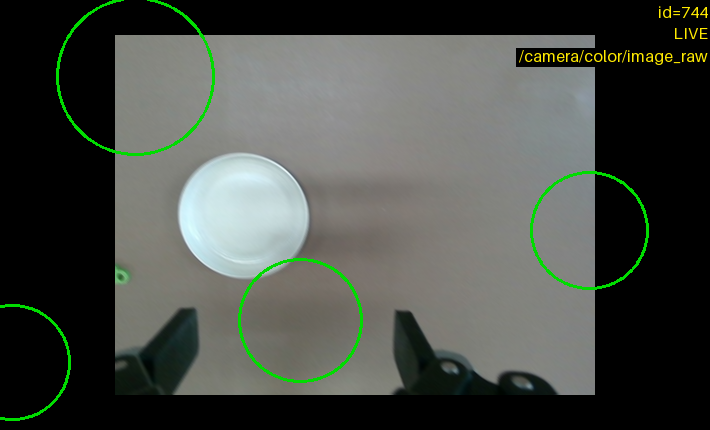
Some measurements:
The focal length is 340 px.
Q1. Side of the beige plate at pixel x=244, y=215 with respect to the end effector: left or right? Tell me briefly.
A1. Left, as far as I can tell.

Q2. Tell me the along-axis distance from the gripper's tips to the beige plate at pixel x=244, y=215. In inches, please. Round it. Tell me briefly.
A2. 15 inches ahead.

